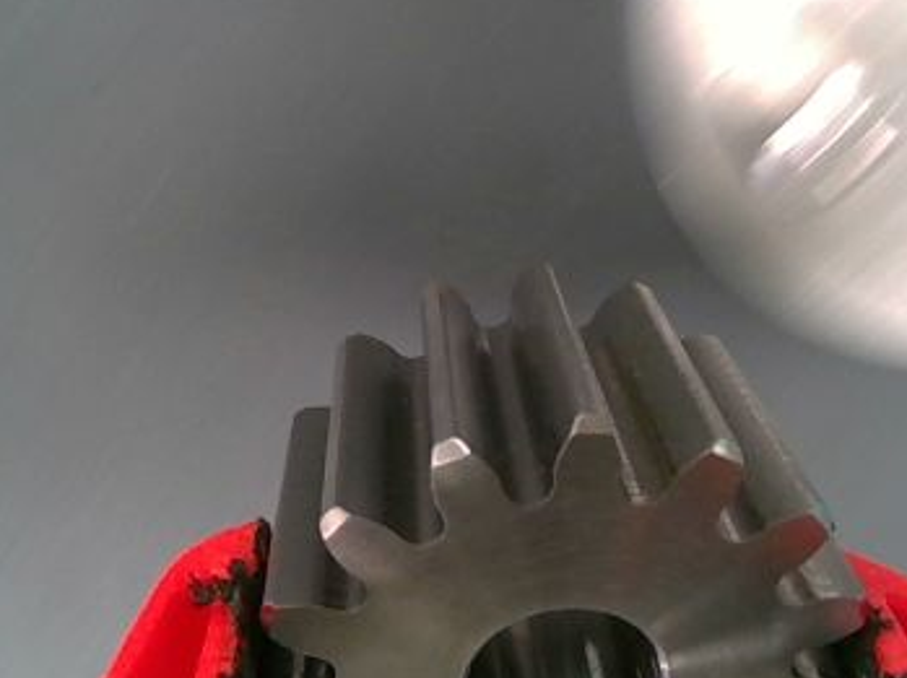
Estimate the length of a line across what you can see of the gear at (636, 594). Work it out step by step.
True size ≈ 4.6 cm
Edge pixels: (277, 532), (851, 631)
Apparent size = √((851 - 277)² + (631 - 532)²) = 582 px
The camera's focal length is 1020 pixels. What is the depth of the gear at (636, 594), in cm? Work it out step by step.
Depth = focal length × true size / apparent size = 1020 × 4.6 / 582 = 8.1 cm
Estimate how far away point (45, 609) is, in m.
0.21
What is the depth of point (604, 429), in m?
0.07
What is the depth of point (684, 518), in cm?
7.4
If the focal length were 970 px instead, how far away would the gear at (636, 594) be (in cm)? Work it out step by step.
Depth = focal length × true size / apparent size = 970 × 4.6 / 582 = 7.7 cm
